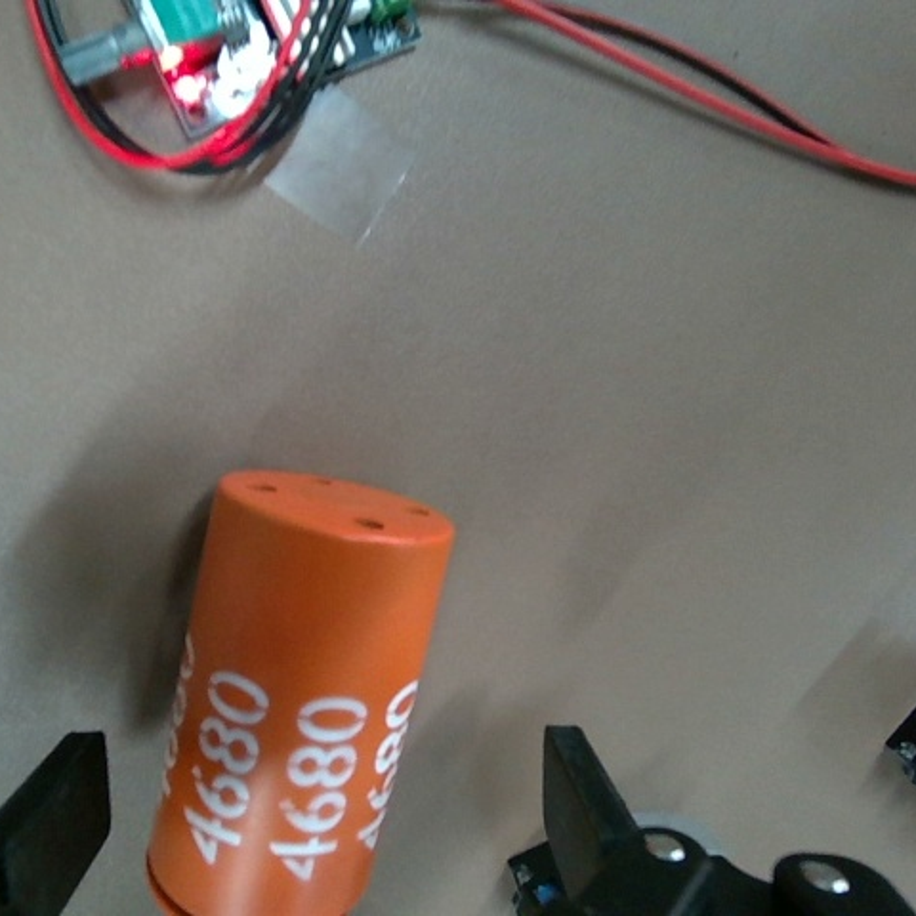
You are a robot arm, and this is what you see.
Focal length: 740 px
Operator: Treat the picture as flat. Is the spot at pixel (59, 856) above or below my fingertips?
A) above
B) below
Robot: B
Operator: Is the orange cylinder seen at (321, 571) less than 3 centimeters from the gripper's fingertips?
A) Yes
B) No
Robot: B
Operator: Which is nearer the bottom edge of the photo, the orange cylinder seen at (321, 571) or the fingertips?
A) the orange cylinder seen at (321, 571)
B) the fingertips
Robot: B
